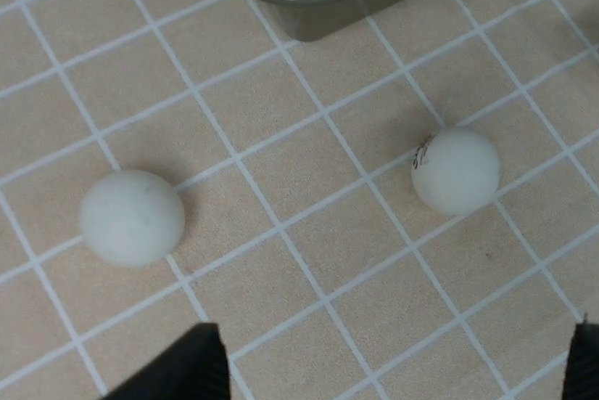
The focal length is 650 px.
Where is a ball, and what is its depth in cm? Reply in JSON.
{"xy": [131, 212], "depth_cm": 25.4}
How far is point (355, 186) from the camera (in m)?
0.308
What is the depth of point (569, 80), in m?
0.341
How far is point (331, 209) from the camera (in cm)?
30.3
